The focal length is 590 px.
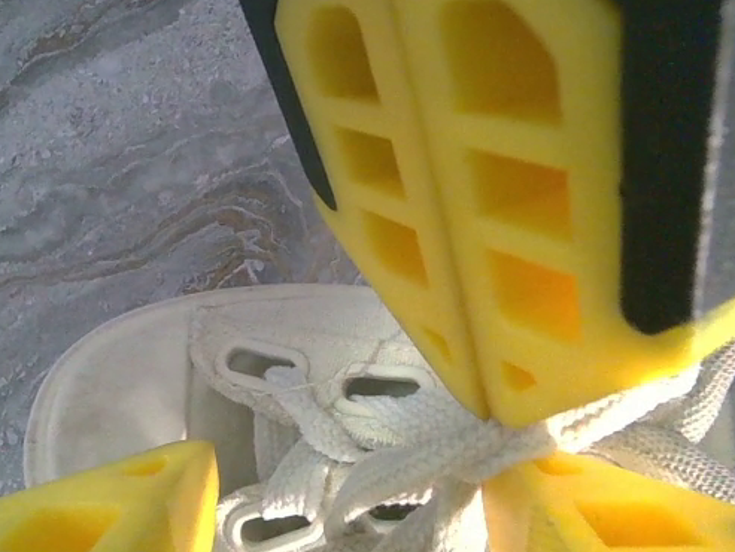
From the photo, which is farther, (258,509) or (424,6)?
(258,509)

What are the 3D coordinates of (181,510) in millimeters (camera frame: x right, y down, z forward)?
(-25, 31, 77)

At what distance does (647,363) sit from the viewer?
5.1 cm

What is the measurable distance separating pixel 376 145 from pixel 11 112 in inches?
9.21

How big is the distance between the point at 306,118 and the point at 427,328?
1.21 inches

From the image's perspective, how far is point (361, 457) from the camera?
121 mm

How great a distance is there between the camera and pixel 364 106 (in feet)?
0.198

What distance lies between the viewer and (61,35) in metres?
0.251

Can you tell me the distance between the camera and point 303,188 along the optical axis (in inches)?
8.54

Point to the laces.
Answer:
[430,454]

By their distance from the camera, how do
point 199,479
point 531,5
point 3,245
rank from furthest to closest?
point 3,245
point 199,479
point 531,5

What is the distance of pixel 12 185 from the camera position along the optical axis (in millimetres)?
225

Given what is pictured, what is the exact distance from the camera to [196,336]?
0.475 feet

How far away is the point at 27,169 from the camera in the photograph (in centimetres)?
22.8

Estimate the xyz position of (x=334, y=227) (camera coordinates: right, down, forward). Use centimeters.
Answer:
(-0.5, -0.7, 8.2)

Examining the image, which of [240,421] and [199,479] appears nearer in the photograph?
[199,479]

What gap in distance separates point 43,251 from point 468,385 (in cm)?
19.4

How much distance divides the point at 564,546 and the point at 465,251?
0.109ft
